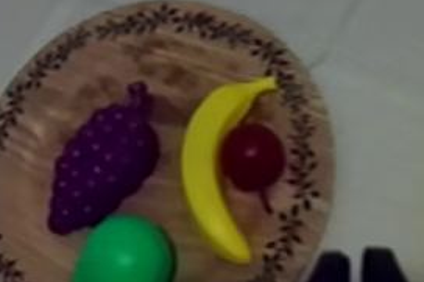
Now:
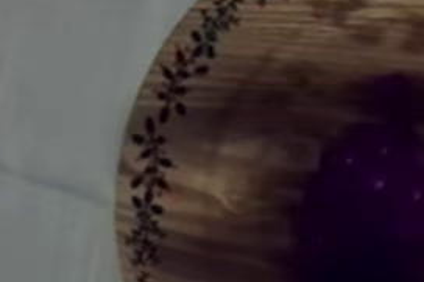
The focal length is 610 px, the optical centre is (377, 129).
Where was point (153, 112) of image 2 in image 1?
[23, 82]
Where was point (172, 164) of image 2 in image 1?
[23, 112]
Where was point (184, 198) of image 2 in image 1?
[21, 132]
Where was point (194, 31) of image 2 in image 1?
[60, 45]
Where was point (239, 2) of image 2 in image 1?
[88, 35]
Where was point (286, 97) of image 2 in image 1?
[94, 92]
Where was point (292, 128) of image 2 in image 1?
[91, 110]
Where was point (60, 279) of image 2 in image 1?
out of view
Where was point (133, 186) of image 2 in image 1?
out of view
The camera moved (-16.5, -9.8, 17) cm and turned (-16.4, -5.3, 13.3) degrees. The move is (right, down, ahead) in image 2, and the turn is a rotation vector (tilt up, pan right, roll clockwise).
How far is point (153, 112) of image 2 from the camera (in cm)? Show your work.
In image 1: (23, 82)
Lens distortion: too large to triangulate
Depth ≈ 30.0 cm
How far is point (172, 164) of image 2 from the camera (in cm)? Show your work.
In image 1: (23, 112)
Lens distortion: too large to triangulate
Depth ≈ 29.7 cm
